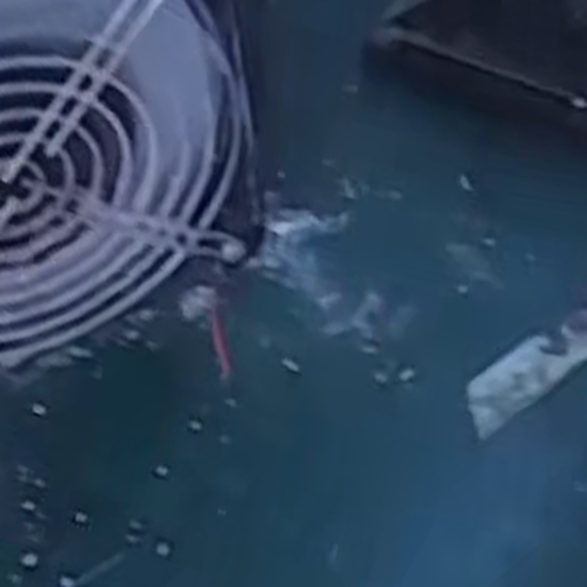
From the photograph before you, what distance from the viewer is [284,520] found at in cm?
38.9

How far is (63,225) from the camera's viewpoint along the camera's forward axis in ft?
1.286

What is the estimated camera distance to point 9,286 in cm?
40.1

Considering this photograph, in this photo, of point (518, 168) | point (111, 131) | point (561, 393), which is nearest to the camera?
point (111, 131)

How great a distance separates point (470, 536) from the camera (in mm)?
379

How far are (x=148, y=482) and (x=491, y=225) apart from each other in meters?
0.143

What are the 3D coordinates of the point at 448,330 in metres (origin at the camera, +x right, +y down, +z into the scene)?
(0.050, 0.012, 0.430)

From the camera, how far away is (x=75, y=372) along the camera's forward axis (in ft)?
1.406

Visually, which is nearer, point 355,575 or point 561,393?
point 355,575

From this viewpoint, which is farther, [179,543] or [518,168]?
[518,168]

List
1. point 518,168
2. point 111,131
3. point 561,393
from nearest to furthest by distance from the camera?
1. point 111,131
2. point 561,393
3. point 518,168

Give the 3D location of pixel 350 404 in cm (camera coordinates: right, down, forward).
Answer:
(1.8, 3.4, 41.7)

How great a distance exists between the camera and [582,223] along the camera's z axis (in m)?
0.448

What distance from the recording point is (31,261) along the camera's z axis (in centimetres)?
39.8

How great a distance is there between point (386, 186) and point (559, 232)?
63 millimetres

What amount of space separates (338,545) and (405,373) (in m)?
0.063

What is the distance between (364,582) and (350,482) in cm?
3.4

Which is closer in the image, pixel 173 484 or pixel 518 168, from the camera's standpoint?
pixel 173 484

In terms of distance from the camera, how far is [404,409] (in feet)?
1.356

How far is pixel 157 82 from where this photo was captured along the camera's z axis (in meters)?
0.372

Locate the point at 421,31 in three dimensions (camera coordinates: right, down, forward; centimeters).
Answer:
(4.6, -9.5, 48.2)

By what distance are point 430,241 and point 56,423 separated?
5.41 inches

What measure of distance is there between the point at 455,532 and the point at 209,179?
0.128 meters
